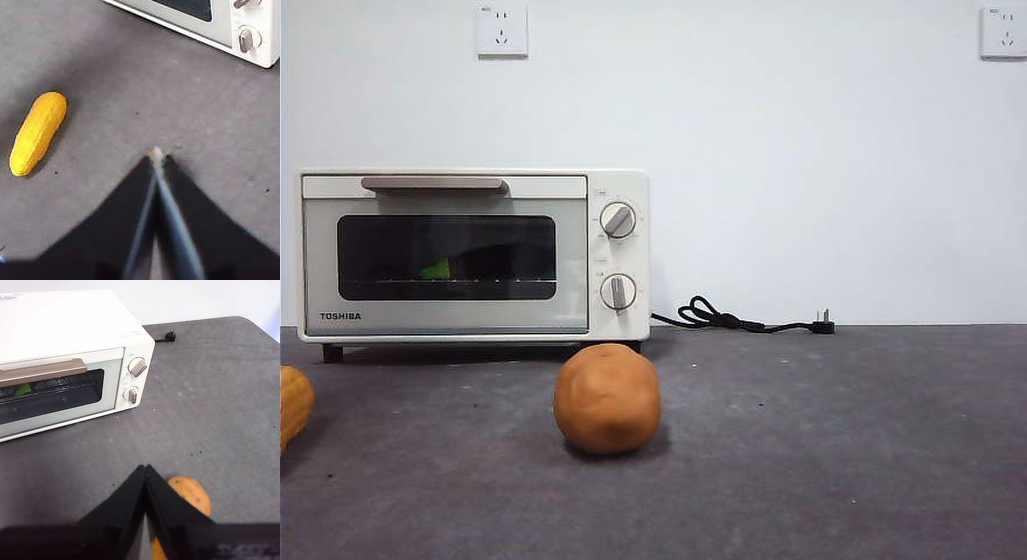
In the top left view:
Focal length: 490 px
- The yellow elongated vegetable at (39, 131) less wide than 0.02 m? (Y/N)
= N.
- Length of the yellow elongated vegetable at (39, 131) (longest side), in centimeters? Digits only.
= 13.0
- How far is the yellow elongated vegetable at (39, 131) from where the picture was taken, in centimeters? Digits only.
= 66.3
